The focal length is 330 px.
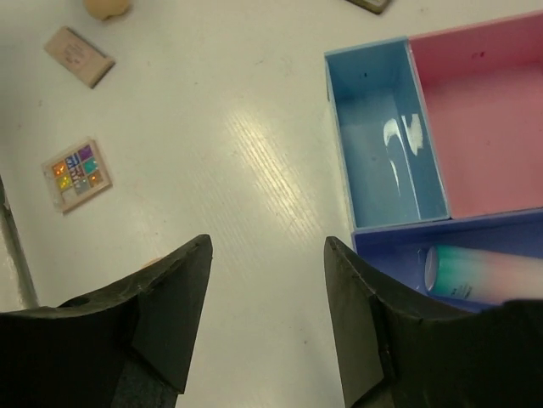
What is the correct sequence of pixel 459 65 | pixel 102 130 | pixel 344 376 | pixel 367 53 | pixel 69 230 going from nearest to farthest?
pixel 344 376 < pixel 367 53 < pixel 459 65 < pixel 69 230 < pixel 102 130

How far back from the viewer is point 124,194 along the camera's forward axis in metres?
0.390

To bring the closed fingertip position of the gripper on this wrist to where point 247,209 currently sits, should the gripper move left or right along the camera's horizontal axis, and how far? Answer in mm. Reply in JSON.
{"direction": "left", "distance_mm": 28}

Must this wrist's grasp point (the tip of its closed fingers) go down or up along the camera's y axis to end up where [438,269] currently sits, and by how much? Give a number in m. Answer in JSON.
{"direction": "down", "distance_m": 0.036}

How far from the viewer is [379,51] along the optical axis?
30.4cm

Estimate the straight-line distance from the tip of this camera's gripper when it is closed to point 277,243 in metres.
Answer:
0.198

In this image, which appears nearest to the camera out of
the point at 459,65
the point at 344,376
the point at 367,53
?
the point at 344,376

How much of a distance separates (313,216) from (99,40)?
0.384 meters

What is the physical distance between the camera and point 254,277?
340 millimetres

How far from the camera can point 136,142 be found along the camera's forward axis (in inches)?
15.90

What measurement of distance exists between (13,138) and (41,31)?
0.167 metres

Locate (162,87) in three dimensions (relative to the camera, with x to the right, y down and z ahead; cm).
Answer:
(-14.7, -14.3, 41.6)

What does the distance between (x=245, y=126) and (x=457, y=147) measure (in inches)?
8.93

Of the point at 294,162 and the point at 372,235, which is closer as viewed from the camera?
the point at 372,235

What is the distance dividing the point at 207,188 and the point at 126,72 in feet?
0.665

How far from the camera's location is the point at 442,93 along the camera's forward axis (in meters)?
0.350

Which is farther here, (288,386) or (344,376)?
(288,386)

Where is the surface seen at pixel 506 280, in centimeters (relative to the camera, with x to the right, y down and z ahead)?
(17.9, 6.2, 26.0)

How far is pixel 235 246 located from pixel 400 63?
24.3 cm

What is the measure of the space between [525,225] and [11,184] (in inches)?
23.02

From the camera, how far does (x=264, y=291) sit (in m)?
0.336

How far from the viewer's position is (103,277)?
1.211ft

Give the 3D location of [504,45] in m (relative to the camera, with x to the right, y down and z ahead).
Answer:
(0.213, -0.147, 0.311)

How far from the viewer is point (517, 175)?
31.7 cm

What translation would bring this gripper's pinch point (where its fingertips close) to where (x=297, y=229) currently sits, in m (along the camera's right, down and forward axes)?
(0.025, 0.010, 0.196)

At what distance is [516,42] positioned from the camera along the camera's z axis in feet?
1.008

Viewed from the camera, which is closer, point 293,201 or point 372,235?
point 372,235
